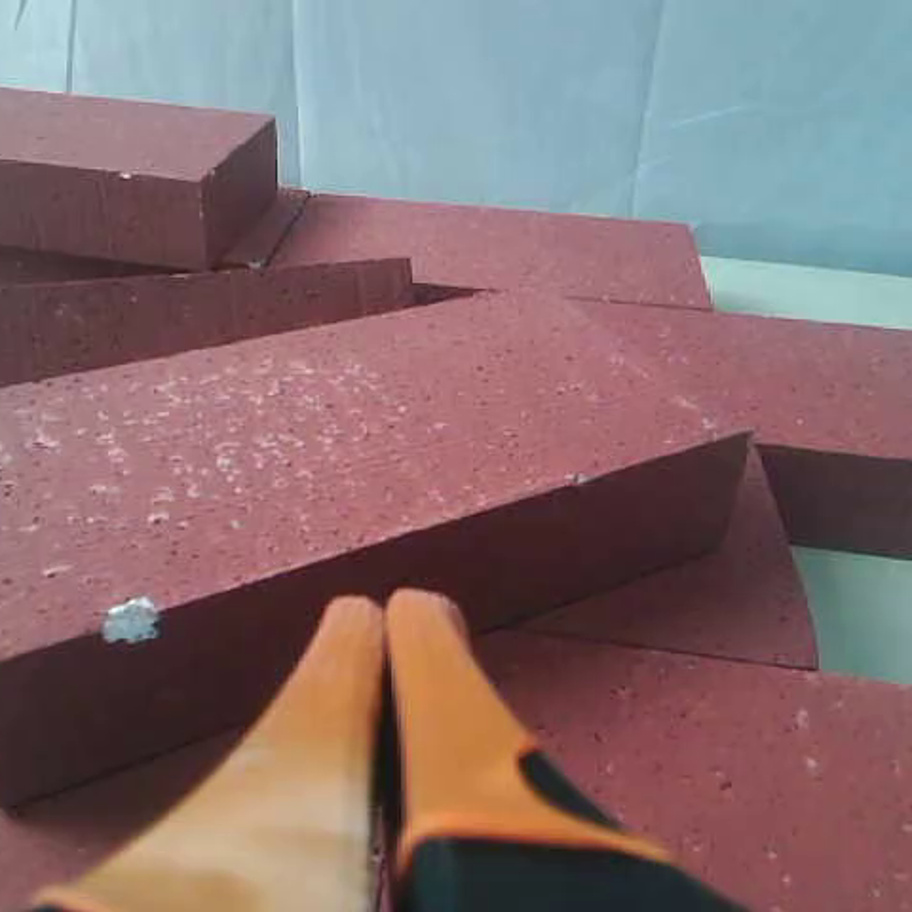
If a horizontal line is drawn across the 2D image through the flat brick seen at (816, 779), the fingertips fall above it.
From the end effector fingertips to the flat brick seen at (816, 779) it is 19 cm.
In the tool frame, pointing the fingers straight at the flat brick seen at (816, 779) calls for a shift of 11 cm right and 11 cm down.
